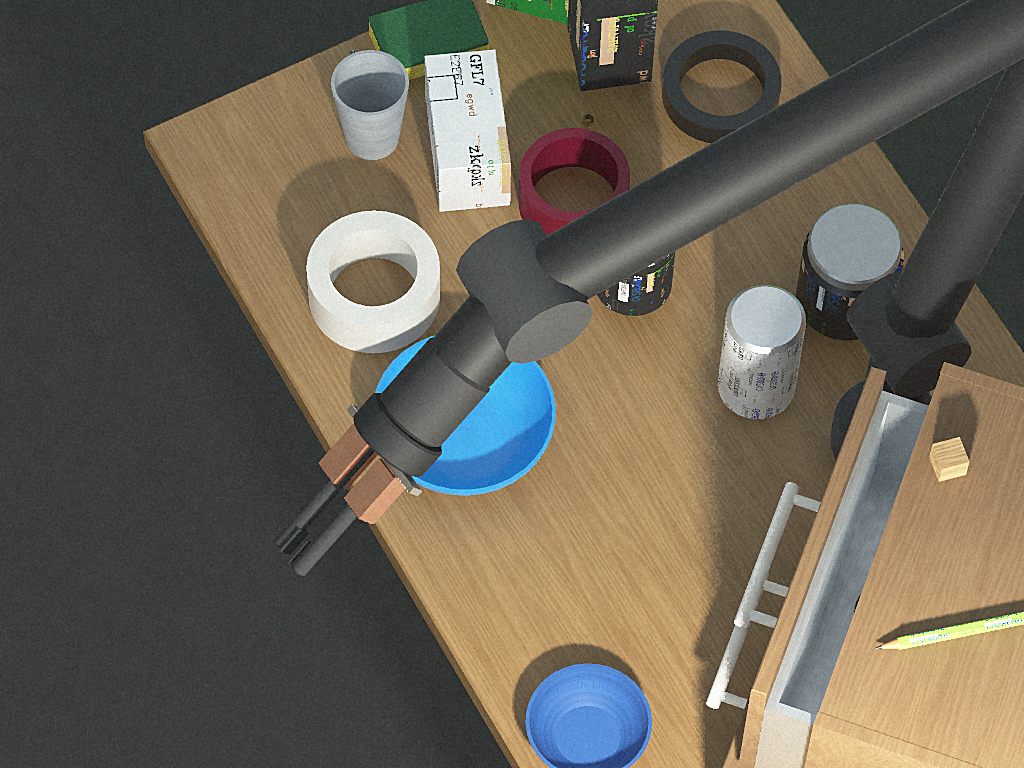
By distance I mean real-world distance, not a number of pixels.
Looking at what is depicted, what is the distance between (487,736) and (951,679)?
54.29 inches

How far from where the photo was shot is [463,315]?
264.8 cm

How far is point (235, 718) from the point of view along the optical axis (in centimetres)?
396.8

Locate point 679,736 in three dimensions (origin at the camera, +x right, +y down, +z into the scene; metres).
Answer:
(0.136, 0.286, 2.972)

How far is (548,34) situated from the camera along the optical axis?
329.8cm

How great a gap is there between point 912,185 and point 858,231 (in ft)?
4.038

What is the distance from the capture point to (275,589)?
4042 mm

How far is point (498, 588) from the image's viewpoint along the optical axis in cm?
303.4

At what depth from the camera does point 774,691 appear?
2.674 meters

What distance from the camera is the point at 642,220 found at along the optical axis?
2.612 meters

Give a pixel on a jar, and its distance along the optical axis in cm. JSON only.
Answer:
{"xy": [845, 264], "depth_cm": 307.2}

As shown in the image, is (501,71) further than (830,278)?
Yes

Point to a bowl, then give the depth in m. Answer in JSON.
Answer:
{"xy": [588, 718], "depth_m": 2.975}

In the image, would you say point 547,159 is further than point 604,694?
Yes

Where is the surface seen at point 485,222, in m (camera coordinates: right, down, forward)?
(-0.023, -0.141, 3.203)

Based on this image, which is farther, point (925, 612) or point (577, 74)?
point (577, 74)

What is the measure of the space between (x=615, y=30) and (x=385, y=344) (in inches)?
13.53

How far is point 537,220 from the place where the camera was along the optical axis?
10.398 feet

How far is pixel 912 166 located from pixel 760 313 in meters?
1.334
